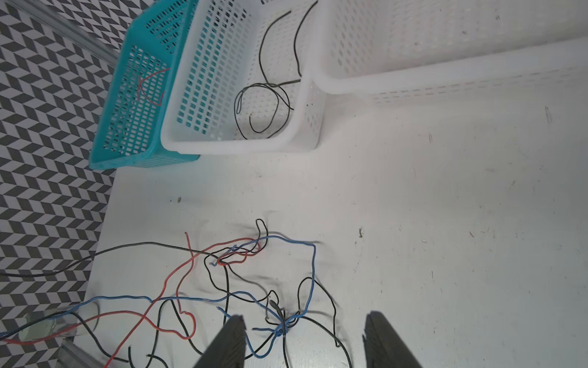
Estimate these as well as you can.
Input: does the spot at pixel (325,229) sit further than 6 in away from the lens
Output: yes
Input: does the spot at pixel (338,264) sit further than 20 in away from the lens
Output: no
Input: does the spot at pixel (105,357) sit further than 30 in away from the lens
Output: no
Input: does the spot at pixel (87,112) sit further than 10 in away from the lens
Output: yes
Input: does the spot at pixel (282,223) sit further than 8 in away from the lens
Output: yes
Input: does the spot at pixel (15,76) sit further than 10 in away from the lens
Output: yes
